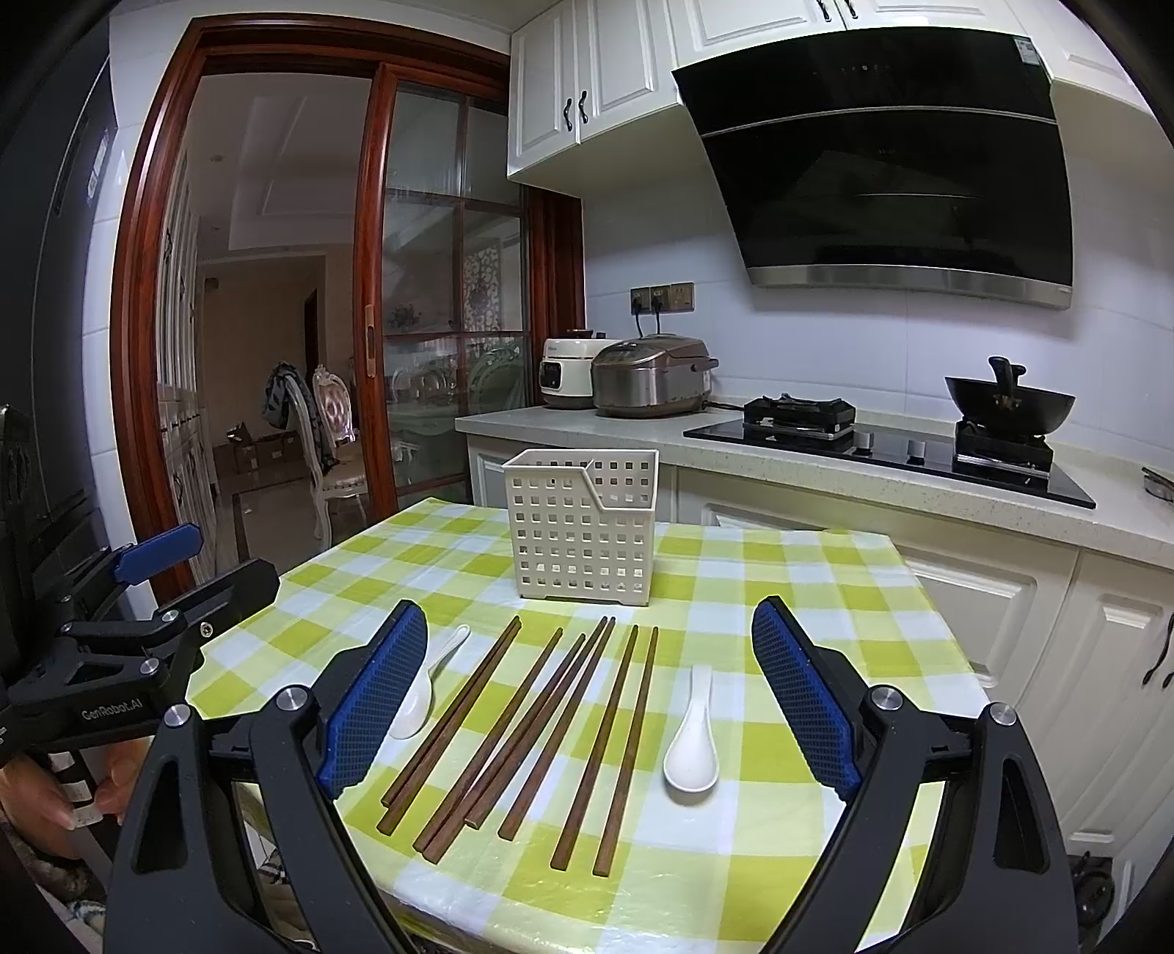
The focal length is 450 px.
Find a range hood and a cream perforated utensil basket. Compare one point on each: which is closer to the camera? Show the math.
Range hood: at (902, 157), depth ≈ 59.9 cm
Cream perforated utensil basket: at (580, 508), depth ≈ 43.5 cm
Comparison: 43.5 < 59.9
Answer: cream perforated utensil basket
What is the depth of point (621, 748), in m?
0.273
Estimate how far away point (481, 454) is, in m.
1.325
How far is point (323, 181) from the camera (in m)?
2.964
